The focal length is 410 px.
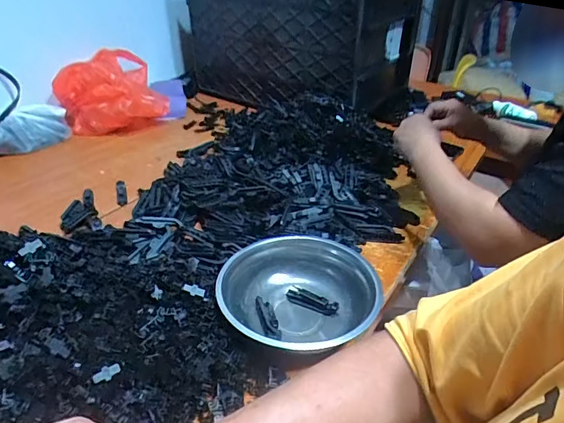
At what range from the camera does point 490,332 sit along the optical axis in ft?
0.890

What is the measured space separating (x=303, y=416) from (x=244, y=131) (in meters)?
0.834

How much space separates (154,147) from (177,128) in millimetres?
160

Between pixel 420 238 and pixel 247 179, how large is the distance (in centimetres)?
33.9

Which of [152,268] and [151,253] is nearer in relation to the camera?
[152,268]

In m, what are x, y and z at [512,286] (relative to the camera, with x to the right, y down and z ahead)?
(0.151, 0.049, 0.270)

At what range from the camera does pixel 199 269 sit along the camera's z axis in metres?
0.613

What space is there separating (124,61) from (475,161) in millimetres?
1035

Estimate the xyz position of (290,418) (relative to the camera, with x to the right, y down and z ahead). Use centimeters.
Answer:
(0.6, 14.6, 29.1)

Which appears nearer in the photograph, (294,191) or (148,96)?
(294,191)

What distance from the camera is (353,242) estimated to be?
688 mm

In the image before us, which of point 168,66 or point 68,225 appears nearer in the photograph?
point 68,225

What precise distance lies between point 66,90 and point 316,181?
70.1 cm

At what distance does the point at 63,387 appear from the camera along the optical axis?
0.403 m

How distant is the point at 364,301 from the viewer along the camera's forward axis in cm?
54.9

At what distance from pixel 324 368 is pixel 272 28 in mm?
1128

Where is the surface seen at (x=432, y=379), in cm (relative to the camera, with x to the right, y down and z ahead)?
(11.4, 12.8, 31.4)

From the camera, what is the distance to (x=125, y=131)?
1.095 m

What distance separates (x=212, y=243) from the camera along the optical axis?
0.666m

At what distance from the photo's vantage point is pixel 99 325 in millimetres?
461

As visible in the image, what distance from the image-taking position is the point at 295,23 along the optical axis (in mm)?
1163

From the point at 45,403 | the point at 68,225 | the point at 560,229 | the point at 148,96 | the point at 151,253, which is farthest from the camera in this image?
the point at 148,96

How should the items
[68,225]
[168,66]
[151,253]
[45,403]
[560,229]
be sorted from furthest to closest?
[168,66] > [68,225] > [151,253] > [560,229] > [45,403]
